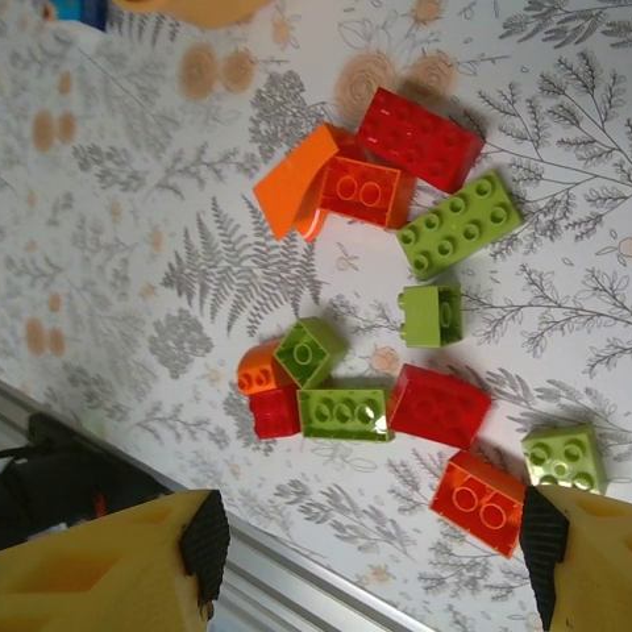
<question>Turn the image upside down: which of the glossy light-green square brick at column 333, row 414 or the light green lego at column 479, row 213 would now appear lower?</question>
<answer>The light green lego.</answer>
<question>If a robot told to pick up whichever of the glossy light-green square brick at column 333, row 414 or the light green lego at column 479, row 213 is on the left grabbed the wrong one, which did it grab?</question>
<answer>The light green lego.</answer>
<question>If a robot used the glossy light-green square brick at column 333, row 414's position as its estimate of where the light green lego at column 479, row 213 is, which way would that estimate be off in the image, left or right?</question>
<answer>Left.</answer>
